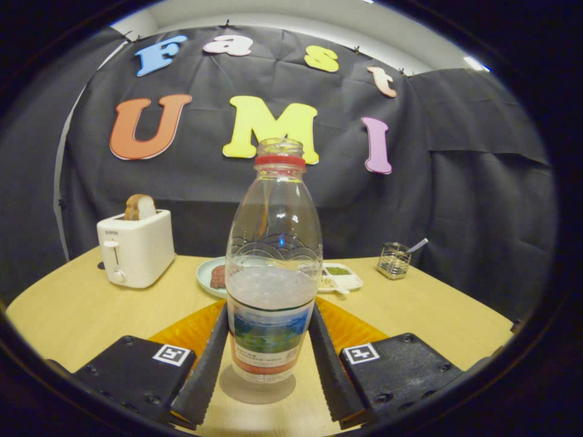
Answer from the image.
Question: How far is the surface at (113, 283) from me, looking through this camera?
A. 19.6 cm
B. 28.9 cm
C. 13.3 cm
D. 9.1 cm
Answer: B.

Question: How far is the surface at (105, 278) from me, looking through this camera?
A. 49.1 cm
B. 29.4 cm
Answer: B.

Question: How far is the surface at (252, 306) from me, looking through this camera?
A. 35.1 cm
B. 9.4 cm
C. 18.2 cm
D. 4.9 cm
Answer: B.

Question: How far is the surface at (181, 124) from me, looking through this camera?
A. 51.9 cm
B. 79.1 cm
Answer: A.

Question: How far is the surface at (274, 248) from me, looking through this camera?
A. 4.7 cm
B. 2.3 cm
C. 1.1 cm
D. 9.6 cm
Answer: D.

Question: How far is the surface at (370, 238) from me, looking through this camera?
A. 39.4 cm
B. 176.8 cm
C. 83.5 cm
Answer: C.

